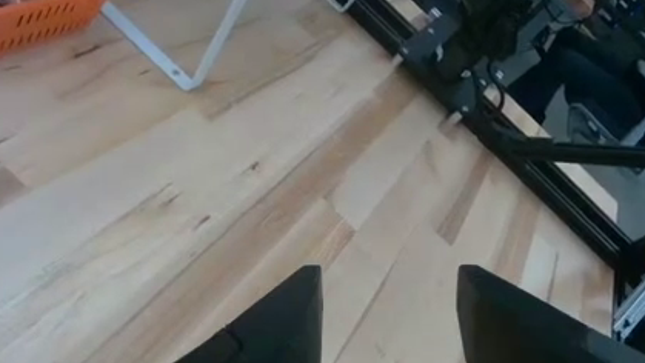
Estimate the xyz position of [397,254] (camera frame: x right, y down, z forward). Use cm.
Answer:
(7.0, 6.8, 45.5)

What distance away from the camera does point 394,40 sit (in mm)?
664

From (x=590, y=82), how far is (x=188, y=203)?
2.282m

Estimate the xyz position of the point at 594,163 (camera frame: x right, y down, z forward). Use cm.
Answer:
(34.4, -2.2, 60.9)

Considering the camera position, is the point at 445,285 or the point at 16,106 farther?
the point at 445,285

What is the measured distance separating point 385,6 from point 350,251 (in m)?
0.415

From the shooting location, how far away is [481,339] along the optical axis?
0.290 feet

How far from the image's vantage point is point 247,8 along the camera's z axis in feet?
1.820

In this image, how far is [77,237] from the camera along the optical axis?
315 mm

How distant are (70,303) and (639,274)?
0.665 metres

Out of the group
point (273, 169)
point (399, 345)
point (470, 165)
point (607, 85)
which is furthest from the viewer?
point (607, 85)

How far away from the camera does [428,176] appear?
556mm

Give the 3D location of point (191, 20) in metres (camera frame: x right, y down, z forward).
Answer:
(-0.125, -0.155, 0.493)

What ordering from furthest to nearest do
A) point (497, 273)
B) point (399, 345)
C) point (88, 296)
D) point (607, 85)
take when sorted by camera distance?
point (607, 85) → point (497, 273) → point (399, 345) → point (88, 296)

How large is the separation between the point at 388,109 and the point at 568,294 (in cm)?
30.7

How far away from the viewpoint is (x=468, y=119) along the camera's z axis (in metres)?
0.665

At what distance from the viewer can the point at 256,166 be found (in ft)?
1.398

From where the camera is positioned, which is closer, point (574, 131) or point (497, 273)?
point (497, 273)

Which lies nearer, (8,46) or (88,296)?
(88,296)

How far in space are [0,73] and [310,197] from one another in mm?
242

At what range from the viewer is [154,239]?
34.1 cm

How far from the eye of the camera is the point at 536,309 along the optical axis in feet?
0.259

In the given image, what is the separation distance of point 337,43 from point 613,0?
1.878 metres
